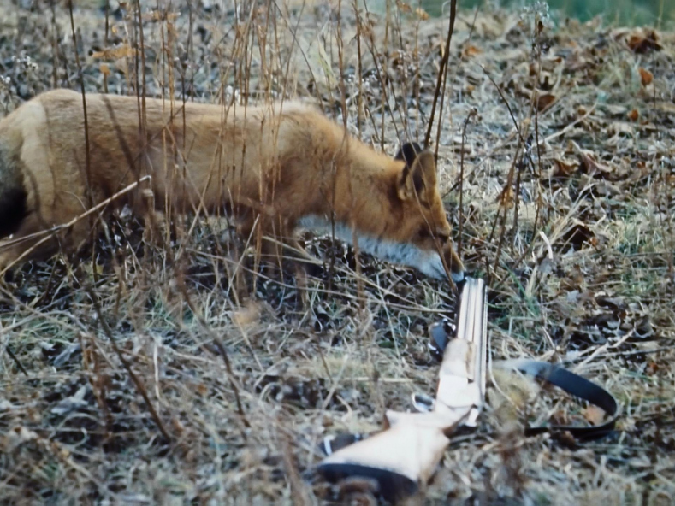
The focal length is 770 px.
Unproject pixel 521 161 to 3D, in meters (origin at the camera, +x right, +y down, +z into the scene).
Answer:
(1.12, -0.55, 4.66)

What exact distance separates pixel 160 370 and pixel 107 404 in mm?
275

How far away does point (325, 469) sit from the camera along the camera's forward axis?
2.44 metres

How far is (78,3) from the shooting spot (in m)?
8.88

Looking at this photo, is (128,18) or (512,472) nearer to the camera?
(512,472)

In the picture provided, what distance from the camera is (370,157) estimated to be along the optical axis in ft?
17.0

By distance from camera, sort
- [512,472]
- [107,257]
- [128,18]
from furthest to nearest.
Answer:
[107,257] → [128,18] → [512,472]

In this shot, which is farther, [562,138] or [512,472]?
[562,138]

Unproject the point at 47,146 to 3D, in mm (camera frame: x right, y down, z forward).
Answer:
(-1734, -637, 4583)

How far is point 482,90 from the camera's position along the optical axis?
7.79m

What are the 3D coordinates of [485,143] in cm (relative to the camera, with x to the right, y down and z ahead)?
(131, -97, 680)

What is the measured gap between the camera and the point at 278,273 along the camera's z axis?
4925 mm

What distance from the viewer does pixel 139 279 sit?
4.19m

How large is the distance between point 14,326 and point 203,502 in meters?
1.44

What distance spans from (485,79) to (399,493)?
632 cm

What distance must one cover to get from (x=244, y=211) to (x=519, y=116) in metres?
1.91

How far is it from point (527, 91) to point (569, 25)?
8.71 ft

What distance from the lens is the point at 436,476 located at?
282cm

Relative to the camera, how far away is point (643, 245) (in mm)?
5214

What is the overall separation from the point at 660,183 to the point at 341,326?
3.02 meters

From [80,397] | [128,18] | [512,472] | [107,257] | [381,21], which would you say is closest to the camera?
[512,472]

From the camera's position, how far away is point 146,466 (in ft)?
9.81

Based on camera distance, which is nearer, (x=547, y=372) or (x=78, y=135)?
(x=547, y=372)
